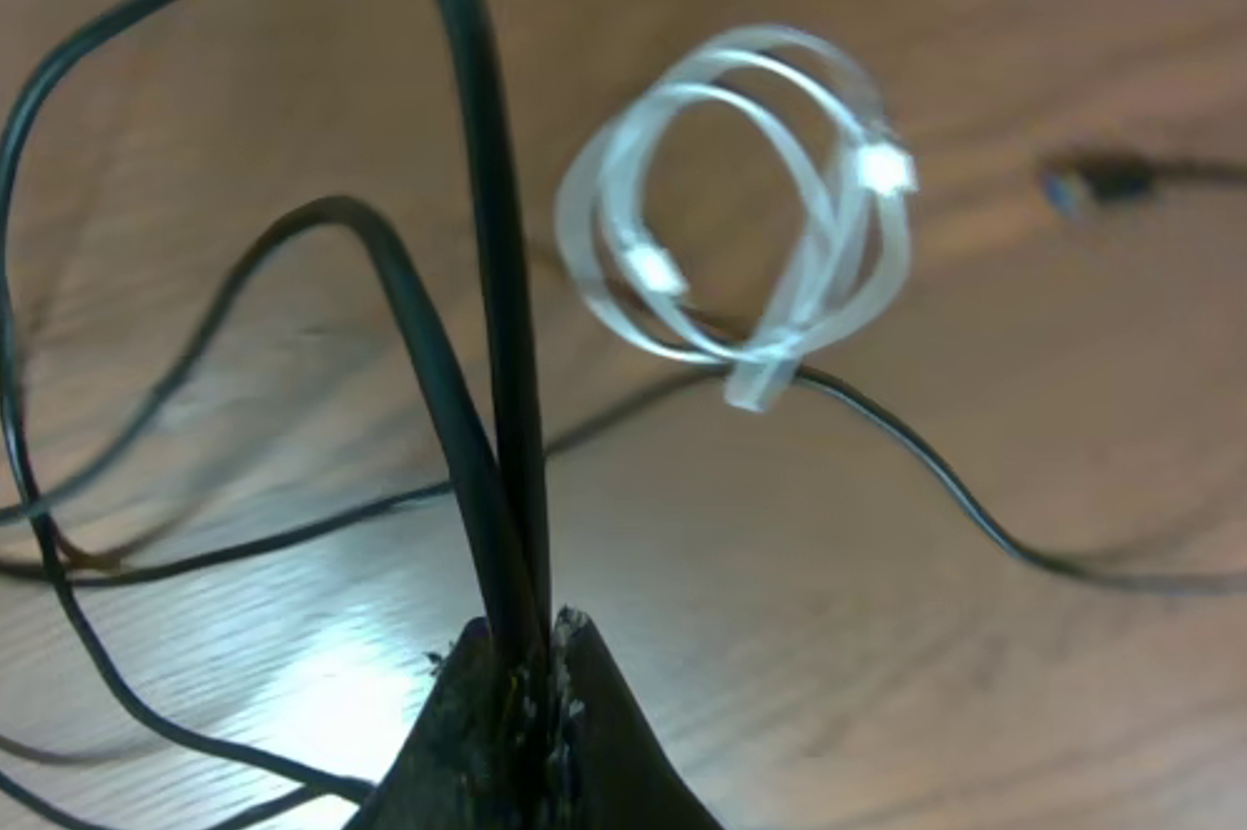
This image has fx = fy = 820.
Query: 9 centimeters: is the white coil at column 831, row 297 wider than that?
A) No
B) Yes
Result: B
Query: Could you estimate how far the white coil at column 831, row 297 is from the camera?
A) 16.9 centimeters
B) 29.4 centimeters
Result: B
